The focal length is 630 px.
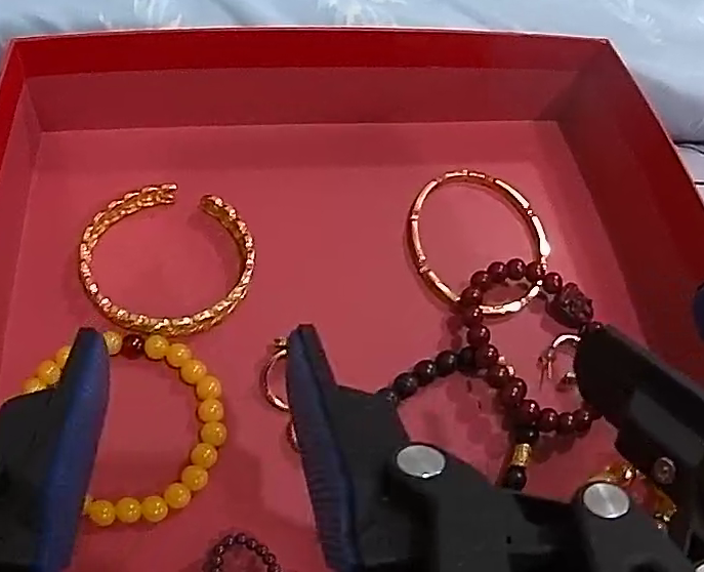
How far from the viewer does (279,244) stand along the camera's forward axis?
21.9cm

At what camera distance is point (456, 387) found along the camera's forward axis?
0.669ft

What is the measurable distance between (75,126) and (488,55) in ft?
0.542

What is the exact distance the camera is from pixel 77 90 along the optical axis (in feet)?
0.682

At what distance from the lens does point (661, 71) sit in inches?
10.28

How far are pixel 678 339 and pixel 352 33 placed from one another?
0.164 metres

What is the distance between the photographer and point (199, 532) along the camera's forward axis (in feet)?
0.550

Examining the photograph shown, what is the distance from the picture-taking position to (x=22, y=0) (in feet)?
0.702

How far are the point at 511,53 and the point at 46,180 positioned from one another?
0.188 metres

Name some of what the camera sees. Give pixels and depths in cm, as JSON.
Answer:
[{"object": "red box", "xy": [297, 56], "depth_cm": 21.7}]

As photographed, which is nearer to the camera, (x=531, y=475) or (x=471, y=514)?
(x=471, y=514)

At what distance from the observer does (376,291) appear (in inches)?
8.54

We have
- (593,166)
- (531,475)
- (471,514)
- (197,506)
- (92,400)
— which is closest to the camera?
(471,514)

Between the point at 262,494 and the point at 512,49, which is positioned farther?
the point at 512,49

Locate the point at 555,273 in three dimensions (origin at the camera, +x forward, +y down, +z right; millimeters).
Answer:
(222, -2, 75)

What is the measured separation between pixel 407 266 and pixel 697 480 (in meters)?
0.142

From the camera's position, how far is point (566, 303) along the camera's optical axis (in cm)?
21.8

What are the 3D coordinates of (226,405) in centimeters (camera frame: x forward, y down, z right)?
(18.8, 3.7, -3.7)
